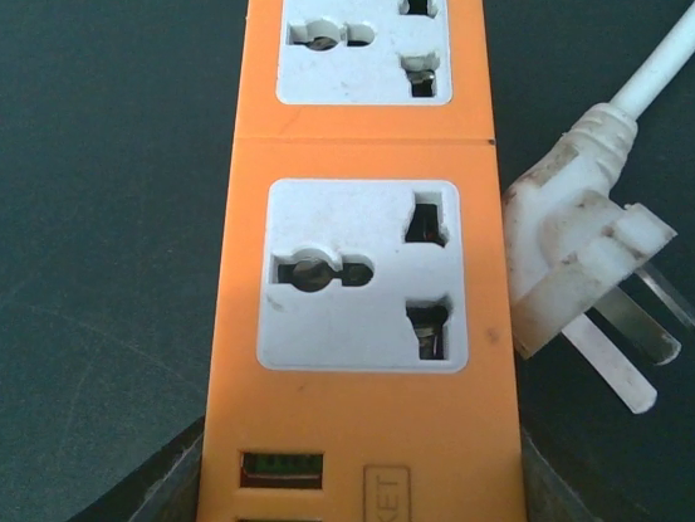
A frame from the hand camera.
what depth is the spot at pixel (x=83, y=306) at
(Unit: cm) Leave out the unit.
13.8
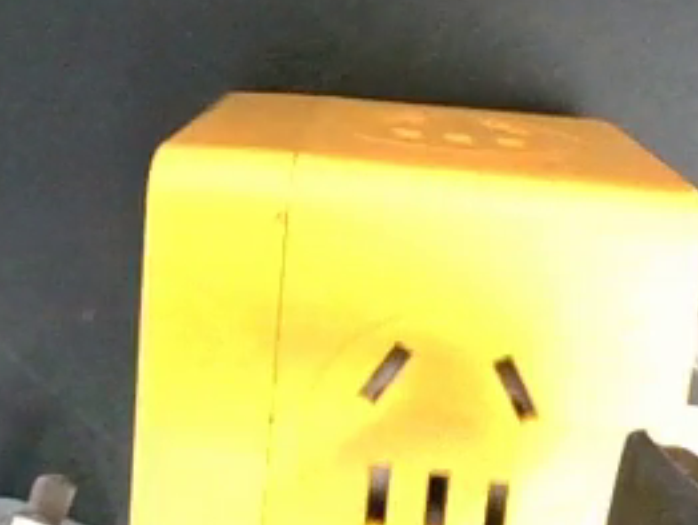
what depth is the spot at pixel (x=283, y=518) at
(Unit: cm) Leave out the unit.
12.1
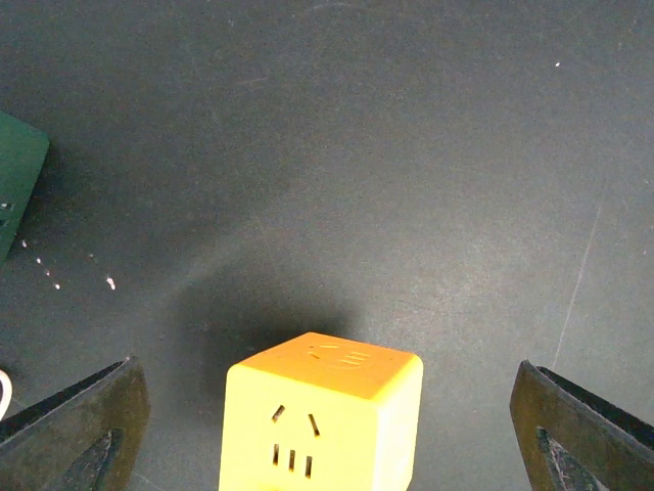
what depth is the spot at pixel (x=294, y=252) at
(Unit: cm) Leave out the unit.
19.2
